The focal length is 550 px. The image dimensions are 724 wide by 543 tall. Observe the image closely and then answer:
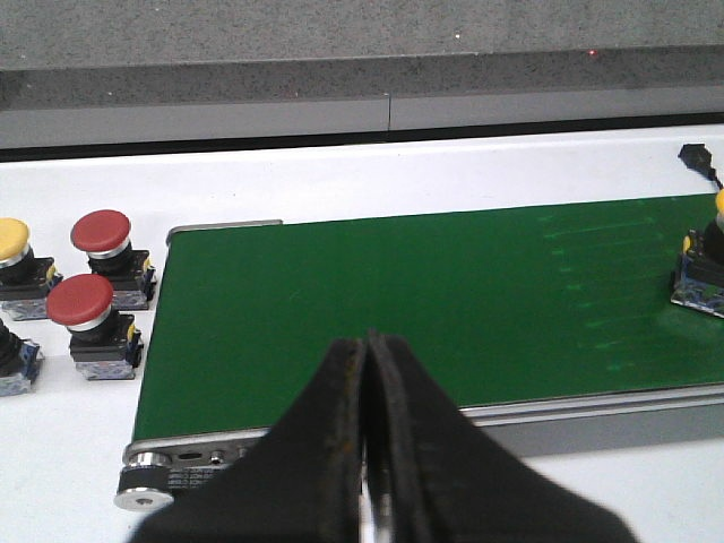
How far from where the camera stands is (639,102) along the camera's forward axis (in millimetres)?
566

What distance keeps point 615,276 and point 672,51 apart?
0.28 meters

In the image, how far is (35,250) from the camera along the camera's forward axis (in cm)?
46.4

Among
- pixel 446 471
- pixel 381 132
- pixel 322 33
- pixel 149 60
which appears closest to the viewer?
pixel 446 471

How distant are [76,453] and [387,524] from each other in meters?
0.33

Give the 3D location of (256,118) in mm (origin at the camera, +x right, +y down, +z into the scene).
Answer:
(-103, -124, 538)

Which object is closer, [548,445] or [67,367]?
[548,445]

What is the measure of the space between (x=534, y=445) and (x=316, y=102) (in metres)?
0.35

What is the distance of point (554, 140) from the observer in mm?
565

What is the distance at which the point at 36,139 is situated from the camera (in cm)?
54.0

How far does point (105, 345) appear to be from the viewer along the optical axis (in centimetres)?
35.3

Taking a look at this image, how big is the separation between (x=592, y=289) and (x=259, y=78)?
1.091ft

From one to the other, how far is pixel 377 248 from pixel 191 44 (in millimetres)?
283

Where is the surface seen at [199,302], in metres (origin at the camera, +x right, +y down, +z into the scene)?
(-0.100, 0.034, 0.341)

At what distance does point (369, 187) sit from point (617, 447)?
0.29m

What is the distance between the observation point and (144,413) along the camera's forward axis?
0.29 metres

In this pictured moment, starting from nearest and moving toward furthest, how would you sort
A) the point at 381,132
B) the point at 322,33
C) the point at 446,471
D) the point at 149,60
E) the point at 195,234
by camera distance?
the point at 446,471, the point at 195,234, the point at 149,60, the point at 322,33, the point at 381,132

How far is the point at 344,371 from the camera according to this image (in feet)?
0.31

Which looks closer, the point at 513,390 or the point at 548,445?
the point at 513,390

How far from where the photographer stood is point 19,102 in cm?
50.5

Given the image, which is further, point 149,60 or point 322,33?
point 322,33

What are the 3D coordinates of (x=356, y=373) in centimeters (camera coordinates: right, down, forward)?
(-0.1, 2.2, 9.5)

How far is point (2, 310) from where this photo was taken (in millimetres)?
418
